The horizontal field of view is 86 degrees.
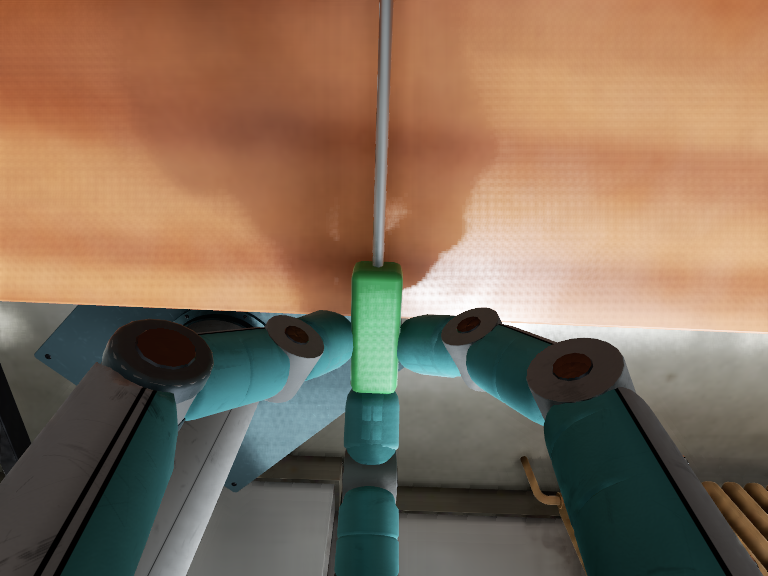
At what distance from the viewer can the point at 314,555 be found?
97.0 centimetres

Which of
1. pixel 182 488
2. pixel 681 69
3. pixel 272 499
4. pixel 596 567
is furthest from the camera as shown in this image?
pixel 272 499

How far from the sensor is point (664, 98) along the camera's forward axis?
15.4 centimetres

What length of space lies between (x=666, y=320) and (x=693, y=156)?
73 mm

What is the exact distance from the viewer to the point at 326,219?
17.3 centimetres

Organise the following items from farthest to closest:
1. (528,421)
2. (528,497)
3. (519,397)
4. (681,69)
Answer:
(528,497) → (528,421) → (681,69) → (519,397)

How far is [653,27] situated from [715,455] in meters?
1.51

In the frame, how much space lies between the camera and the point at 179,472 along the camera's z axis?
436 millimetres

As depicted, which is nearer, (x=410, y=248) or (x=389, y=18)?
(x=389, y=18)

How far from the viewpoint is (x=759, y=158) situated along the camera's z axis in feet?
0.53

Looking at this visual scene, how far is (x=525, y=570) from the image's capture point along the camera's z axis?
107.0cm

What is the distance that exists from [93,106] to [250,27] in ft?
0.22

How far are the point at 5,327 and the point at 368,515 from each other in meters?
1.32

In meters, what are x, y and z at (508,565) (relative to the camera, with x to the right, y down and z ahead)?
(0.324, 0.722, 1.080)

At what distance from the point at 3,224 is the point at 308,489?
1.12 m

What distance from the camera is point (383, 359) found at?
153 millimetres

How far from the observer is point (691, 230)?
0.17 meters

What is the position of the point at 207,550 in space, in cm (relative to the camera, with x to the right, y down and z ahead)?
(-41.2, 61.2, 96.8)

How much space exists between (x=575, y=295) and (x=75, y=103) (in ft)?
0.71

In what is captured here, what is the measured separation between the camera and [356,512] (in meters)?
0.14

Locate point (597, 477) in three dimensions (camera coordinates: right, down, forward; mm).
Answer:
(36, 32, 71)

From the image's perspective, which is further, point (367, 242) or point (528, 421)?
point (528, 421)

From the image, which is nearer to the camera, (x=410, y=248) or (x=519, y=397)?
(x=519, y=397)
